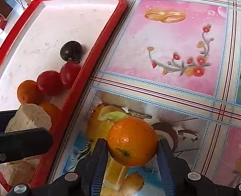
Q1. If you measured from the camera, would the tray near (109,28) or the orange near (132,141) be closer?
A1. the orange

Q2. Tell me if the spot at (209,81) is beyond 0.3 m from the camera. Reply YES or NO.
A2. NO

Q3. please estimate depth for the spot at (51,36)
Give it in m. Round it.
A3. roughly 0.26 m

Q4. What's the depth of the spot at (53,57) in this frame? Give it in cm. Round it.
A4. roughly 24 cm

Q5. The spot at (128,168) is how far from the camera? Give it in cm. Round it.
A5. roughly 15 cm

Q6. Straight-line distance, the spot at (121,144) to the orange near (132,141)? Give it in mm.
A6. roughly 8 mm

